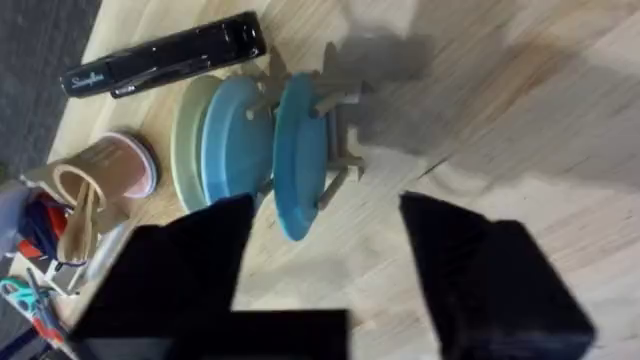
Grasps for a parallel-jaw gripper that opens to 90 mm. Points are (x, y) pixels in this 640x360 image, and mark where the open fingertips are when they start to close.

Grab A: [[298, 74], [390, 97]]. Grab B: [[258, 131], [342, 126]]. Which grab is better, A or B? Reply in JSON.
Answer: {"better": "B", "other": "misses"}

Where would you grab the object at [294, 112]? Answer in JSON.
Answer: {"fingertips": [[262, 158], [343, 192]]}

